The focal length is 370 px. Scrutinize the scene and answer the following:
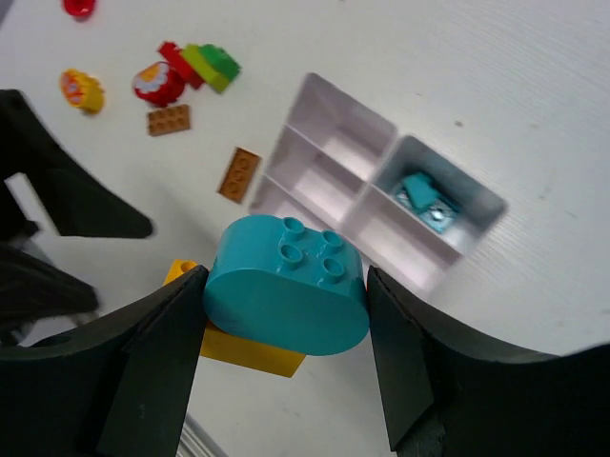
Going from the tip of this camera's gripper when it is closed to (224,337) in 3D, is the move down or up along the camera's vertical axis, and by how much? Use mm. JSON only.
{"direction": "down", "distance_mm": 24}

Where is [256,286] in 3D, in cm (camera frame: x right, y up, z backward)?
(-1.6, -1.8, -12.7)

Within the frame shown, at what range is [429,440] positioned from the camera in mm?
77

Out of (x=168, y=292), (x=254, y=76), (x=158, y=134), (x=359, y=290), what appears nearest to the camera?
(x=168, y=292)

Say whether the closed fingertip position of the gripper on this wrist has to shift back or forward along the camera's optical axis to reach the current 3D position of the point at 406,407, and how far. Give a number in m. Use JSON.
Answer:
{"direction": "back", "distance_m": 0.057}

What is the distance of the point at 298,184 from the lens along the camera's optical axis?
449 mm

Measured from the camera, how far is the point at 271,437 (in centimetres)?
44.8

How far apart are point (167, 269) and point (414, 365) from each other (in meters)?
0.468

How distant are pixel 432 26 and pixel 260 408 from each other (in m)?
0.489

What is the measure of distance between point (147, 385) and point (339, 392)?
375mm

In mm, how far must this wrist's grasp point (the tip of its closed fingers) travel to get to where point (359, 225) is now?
256

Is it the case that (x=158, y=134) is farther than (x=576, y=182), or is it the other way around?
(x=158, y=134)

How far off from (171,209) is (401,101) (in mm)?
325

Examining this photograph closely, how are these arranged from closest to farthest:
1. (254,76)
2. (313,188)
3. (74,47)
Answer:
(313,188) → (254,76) → (74,47)

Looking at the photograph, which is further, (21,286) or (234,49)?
(234,49)

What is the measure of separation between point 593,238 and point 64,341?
43.5 centimetres

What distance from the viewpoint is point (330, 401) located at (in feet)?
1.407

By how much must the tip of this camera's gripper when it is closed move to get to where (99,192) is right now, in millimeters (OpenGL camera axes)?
(-128, 44, -93)

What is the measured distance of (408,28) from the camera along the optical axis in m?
0.420

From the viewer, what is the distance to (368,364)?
41.8 centimetres

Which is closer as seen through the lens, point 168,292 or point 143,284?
point 168,292

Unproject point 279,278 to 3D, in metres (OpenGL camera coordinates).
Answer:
(-0.008, -0.015, -0.124)

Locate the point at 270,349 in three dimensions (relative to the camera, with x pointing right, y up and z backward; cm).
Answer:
(-1.4, -4.7, -15.2)

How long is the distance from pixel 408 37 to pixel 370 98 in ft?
0.260

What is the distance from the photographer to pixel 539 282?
1.218ft

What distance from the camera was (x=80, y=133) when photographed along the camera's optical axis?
1.842 ft

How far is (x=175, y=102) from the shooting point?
0.510m
